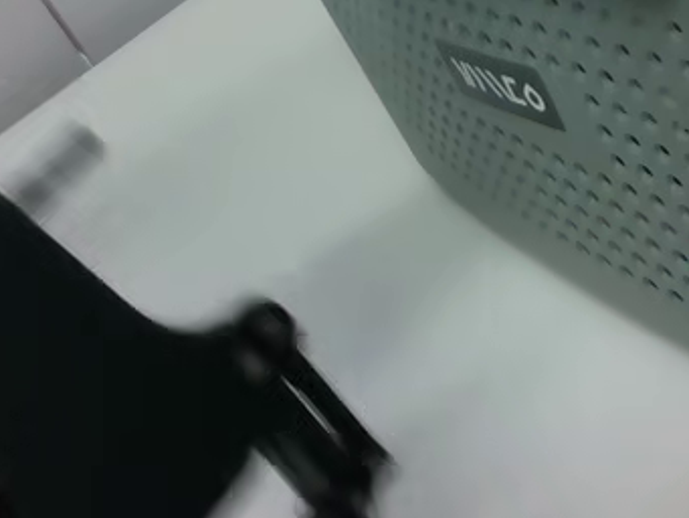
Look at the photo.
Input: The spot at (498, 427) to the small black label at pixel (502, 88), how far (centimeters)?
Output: Around 11.4 cm, point to point.
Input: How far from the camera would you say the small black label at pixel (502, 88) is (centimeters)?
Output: About 34.9 cm.
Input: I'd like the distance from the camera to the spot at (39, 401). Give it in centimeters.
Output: Close to 26.0 cm.
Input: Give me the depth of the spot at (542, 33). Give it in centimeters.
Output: Looks like 30.5 cm.
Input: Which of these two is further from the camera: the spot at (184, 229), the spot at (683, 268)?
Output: That would be the spot at (184, 229).
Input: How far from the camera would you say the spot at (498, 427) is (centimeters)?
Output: 39.8 cm or so.
